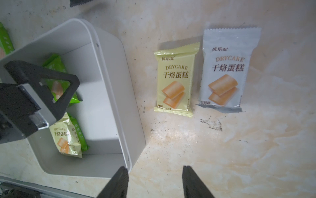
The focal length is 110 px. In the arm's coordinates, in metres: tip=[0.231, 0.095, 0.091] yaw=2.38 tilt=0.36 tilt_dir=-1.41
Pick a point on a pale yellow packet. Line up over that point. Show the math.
Pale yellow packet: at (174, 80)
Going straight down, the gripper lands at: (171, 125)
Error right in the picture ≈ 0.003 m
Error up in the picture ≈ 0.064 m
Picture right, in the arm's axes = (cos(yaw), sin(yaw)) = (cos(2.38), sin(2.38)) = (-0.724, 0.690)
Picture up, in the arm's axes = (-sin(yaw), cos(yaw)) = (-0.690, -0.724)
Move = error right × picture right + error up × picture up = 0.003 × (-0.724, 0.690) + 0.064 × (-0.690, -0.724) = (-0.046, -0.044) m
Target = tip + move = (0.231, 0.095) + (-0.046, -0.044) = (0.185, 0.051) m
Distance to move = √((-0.046)² + (-0.044)²) = 0.064 m
Lined up before moving (within 0.02 m)? 0.064 ≥ 0.02, so no
